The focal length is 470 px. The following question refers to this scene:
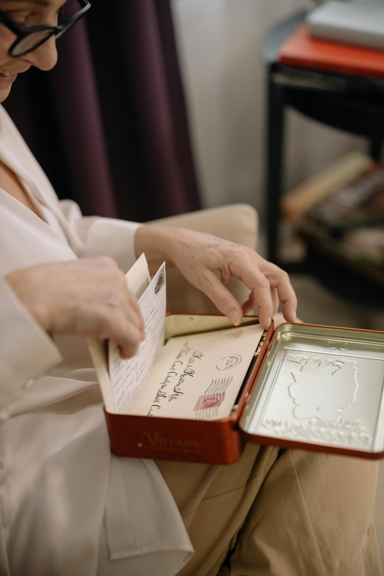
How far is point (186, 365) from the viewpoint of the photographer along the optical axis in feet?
2.17

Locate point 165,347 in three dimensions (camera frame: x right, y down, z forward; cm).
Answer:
(-4, 9, 72)

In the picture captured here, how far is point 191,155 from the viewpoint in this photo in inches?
60.0

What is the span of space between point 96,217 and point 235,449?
603mm

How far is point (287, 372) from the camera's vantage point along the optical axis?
0.62m

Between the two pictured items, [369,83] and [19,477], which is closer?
[19,477]

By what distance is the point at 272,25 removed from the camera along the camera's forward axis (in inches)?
68.7

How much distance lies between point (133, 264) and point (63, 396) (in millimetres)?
214

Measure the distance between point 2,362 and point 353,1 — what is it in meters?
1.37

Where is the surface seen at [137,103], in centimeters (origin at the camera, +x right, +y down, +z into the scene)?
(-15, -51, 130)

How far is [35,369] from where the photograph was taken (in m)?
0.51

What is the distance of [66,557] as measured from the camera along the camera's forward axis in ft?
1.82

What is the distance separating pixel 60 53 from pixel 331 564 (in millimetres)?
1107

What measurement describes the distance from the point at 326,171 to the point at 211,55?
80 cm

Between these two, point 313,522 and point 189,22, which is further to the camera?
point 189,22

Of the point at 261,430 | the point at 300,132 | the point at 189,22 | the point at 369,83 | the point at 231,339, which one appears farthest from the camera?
the point at 300,132

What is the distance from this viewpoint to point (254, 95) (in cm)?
182

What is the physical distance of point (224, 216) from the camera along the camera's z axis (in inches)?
36.5

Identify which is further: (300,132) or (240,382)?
(300,132)

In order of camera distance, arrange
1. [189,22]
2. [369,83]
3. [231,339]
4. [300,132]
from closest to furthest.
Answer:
1. [231,339]
2. [369,83]
3. [189,22]
4. [300,132]

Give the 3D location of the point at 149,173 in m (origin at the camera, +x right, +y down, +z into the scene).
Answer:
(-0.13, -0.35, 1.42)

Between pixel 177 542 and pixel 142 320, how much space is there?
26 cm

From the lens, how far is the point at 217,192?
1963 mm
